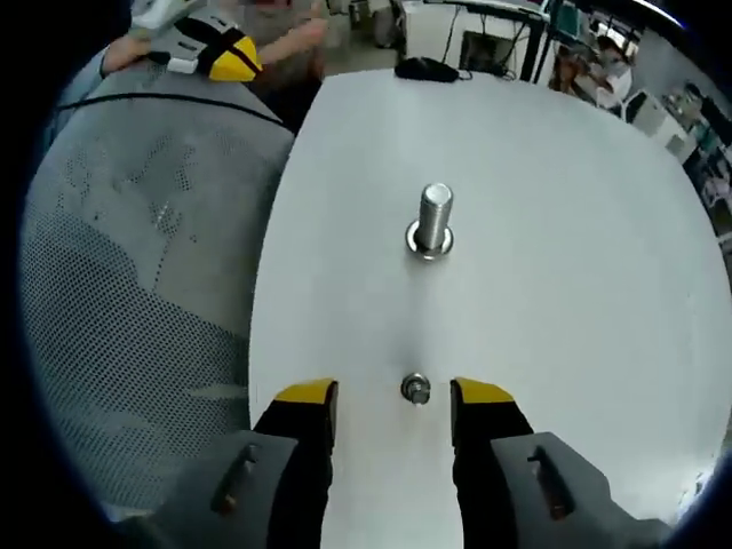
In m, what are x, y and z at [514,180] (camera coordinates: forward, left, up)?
(0.219, -0.143, 0.101)

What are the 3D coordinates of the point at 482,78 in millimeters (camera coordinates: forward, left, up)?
(326, -196, 381)

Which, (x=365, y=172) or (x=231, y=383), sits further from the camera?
(x=365, y=172)

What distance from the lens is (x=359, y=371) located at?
16.7 centimetres

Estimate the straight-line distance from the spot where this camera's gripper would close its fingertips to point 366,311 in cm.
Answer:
6.5

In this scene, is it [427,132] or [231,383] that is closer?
[231,383]

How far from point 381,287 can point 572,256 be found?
0.616 feet

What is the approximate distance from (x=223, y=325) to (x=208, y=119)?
22.2 centimetres

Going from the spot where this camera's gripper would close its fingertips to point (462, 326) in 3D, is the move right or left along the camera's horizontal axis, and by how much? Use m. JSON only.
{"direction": "right", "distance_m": 0.050}

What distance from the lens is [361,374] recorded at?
165 millimetres

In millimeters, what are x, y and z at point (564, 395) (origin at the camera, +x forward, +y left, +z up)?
(139, -152, -100)

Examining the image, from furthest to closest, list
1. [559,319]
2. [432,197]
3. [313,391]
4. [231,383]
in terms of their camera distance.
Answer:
[231,383]
[559,319]
[432,197]
[313,391]

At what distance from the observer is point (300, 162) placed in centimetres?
25.5

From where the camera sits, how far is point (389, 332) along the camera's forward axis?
176 millimetres

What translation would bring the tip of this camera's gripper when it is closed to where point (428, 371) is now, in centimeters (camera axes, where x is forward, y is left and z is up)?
(3.5, -2.3, -1.4)

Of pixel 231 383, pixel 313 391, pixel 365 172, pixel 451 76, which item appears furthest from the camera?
pixel 451 76

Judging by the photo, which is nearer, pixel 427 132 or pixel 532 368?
pixel 532 368

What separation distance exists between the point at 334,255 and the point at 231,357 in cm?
14.6

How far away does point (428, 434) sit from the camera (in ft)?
0.474

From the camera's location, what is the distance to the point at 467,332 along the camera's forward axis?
0.557 feet

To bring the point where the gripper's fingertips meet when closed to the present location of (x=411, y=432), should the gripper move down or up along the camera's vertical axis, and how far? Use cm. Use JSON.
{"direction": "down", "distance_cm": 5.8}

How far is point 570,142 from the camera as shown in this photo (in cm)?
24.5

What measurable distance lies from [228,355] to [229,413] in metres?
0.059

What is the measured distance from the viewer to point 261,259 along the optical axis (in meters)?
0.209

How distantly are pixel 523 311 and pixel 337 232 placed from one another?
17.2 cm

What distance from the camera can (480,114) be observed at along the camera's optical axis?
0.269 m

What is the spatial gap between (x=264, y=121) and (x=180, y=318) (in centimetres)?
24.9
